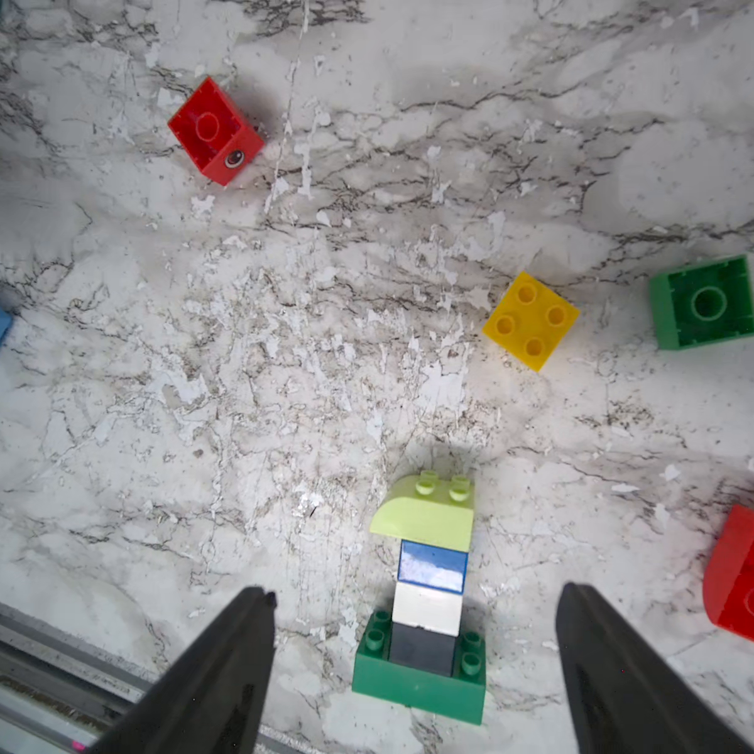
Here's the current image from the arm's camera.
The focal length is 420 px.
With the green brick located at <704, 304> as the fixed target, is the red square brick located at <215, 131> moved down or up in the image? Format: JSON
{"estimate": "down"}
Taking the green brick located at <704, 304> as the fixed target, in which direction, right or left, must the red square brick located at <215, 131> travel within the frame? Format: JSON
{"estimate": "right"}
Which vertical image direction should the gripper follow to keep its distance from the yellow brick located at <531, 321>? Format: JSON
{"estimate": "down"}
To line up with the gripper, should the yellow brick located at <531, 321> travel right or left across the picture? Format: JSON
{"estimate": "left"}
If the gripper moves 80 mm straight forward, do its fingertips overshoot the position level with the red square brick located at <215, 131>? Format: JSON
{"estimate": false}
